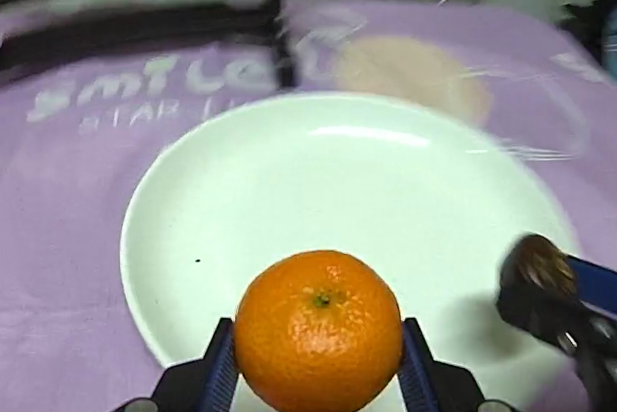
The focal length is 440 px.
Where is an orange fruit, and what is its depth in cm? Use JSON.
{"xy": [317, 331], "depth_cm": 9.9}
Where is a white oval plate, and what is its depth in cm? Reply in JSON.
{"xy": [385, 182], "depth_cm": 29.9}
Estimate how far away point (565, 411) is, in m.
0.191
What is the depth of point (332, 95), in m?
0.322
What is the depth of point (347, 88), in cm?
39.2
